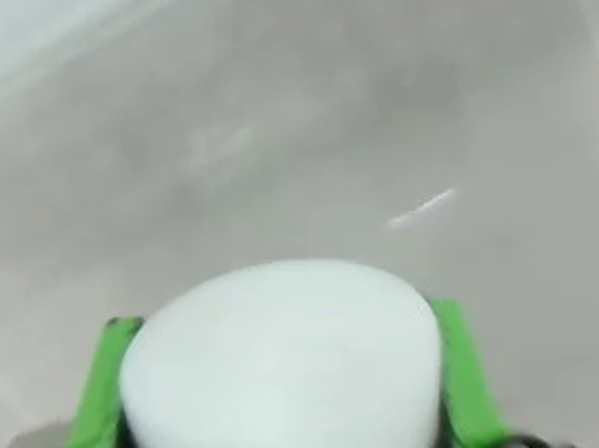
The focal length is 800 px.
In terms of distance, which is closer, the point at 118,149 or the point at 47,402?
the point at 118,149

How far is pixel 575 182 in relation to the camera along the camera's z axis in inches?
7.40

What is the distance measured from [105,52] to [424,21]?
0.071m

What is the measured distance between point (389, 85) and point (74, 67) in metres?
0.071

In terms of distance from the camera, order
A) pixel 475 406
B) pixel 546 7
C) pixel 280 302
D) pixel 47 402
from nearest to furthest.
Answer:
pixel 475 406, pixel 280 302, pixel 546 7, pixel 47 402

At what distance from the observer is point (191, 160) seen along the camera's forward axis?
18.4cm

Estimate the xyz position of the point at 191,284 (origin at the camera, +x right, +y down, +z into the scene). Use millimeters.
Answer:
(-27, 15, 199)

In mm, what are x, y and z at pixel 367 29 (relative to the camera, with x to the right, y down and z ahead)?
(15, -42, 171)

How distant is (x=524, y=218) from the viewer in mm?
192

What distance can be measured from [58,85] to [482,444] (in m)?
0.122

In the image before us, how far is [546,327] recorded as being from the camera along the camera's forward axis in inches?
8.13

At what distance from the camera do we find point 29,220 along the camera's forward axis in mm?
191

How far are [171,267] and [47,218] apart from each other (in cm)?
3.3

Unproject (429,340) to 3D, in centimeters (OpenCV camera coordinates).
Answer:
(2.1, 1.9, 13.0)

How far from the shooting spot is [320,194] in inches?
7.42

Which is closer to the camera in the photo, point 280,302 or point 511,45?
point 280,302

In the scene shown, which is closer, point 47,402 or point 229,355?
point 229,355

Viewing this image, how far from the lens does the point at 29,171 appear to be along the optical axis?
0.185 meters

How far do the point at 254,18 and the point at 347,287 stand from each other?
0.215ft

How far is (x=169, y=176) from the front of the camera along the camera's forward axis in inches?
7.32

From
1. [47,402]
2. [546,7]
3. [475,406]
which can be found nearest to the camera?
[475,406]

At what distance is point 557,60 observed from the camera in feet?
0.572

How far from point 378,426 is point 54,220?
0.106 m
